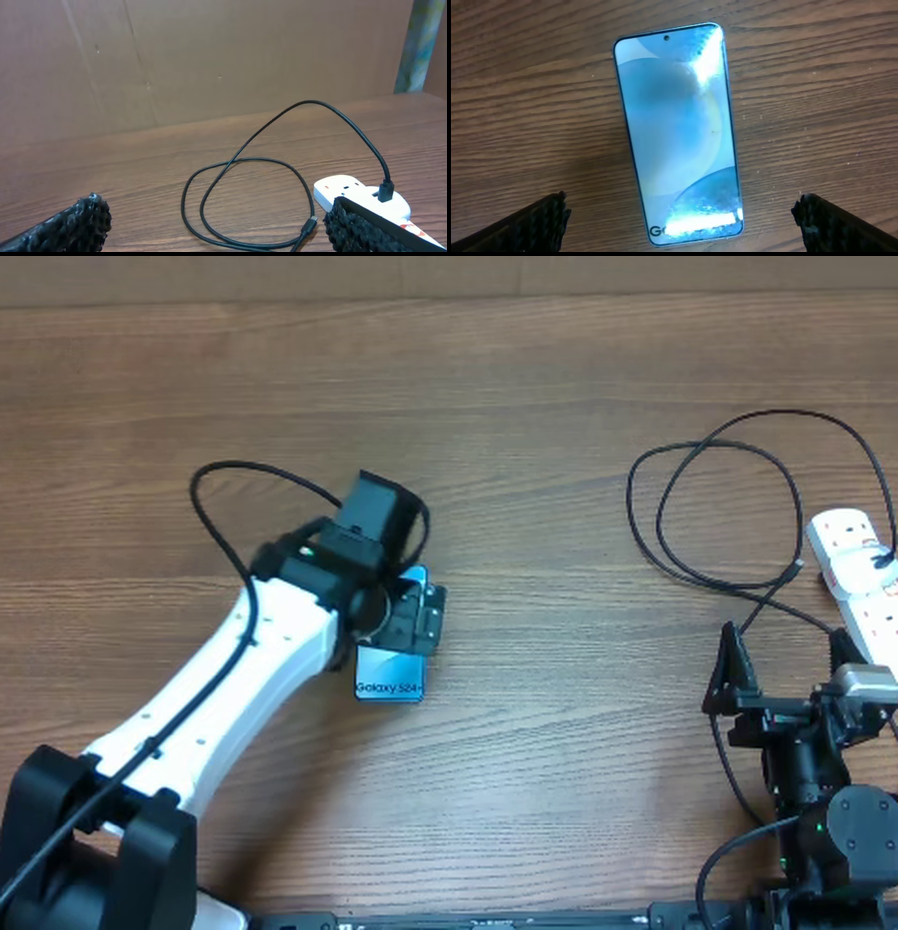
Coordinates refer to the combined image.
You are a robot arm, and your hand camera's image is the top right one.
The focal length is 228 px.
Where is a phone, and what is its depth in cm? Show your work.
Pixel: (676, 133)
Opposite edges: (629, 143), (732, 127)
Size in the image = √((732 − 629)² + (143 − 127)²) = 104 px
Real size ≈ 7.5 cm
Depth = focal length × real size / size in the image = 228 × 7.5 / 104 = 16.4 cm
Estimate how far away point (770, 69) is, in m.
0.162
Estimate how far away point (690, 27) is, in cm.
15.4
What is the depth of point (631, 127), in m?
0.164
